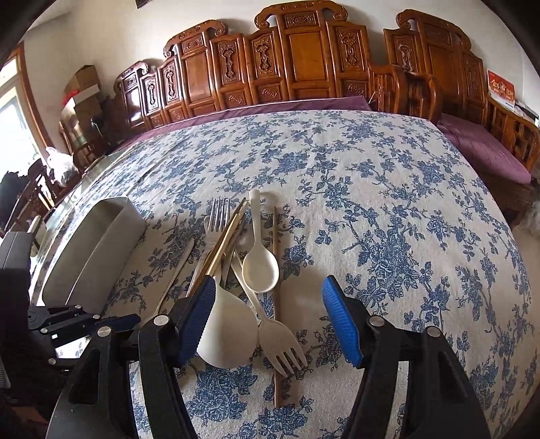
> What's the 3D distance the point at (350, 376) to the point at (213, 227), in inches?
8.5 in or so.
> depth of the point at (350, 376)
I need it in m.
About 0.116 m from the camera.
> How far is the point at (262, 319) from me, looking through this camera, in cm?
Estimated at 14.4 cm.
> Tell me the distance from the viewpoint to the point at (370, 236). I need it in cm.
About 19.6 cm from the camera.
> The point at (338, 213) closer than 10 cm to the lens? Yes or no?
No
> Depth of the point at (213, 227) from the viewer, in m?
It's about 0.250 m away.
